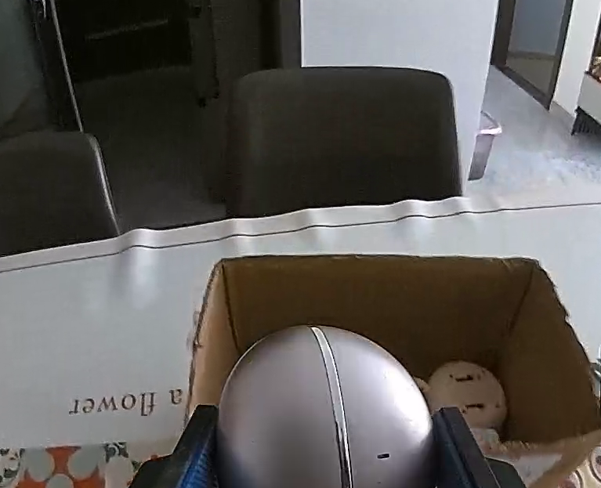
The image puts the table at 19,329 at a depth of 0.493 meters.
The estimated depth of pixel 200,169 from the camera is 2.130 meters.
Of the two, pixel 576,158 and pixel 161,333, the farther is pixel 576,158.
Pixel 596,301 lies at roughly 0.496 meters from the camera.
